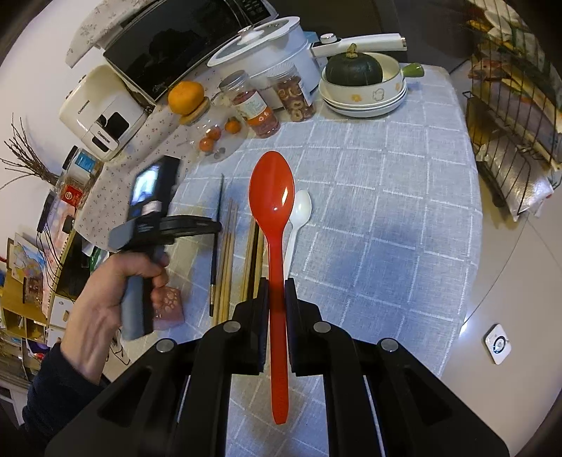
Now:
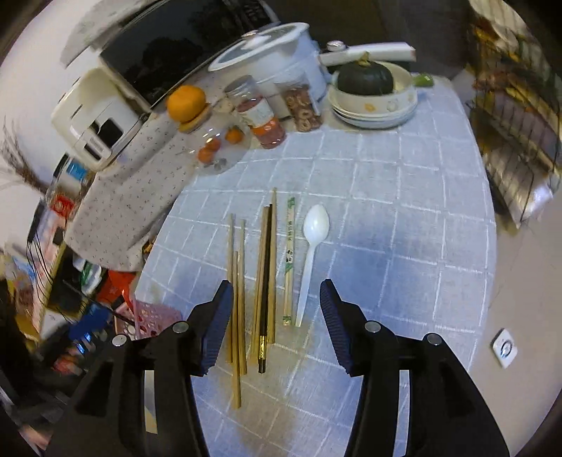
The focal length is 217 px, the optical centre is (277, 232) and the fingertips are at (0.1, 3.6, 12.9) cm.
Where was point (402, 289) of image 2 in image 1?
[377, 271]
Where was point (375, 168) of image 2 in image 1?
[360, 156]
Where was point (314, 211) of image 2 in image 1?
[299, 195]
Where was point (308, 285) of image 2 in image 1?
[289, 264]
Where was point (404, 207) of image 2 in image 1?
[385, 193]
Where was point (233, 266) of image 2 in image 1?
[226, 246]
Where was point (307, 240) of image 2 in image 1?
[292, 223]
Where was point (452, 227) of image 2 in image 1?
[434, 214]
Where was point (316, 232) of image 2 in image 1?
[300, 215]
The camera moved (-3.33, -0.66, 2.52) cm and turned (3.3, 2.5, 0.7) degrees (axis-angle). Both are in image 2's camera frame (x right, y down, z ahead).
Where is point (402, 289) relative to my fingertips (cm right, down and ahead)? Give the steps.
Same point in image 1: (377, 271)
Lens distortion: too large to triangulate
Depth by eye: about 21.5 cm
Right of the camera: about 14.5 cm
Down from the camera: about 6.5 cm
From the fingertips = (right, down, depth) - fingertips = (14.5, 6.5, 21.5) - (0.1, 3.6, 12.9) = (14.4, 2.9, 8.6) cm
If I closed now, would that point be between the fingertips? no
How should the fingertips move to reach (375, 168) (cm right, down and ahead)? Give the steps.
Same point in image 1: (360, 156)
Lens distortion: too large to triangulate
Depth by eye: about 29.4 cm
Right of the camera: about 14.9 cm
Down from the camera: about -9.7 cm
From the fingertips = (right, down, depth) - fingertips = (14.9, -9.7, 29.4) - (0.1, 3.6, 12.9) = (14.8, -13.3, 16.5) cm
If I closed now, would that point be between the fingertips? no
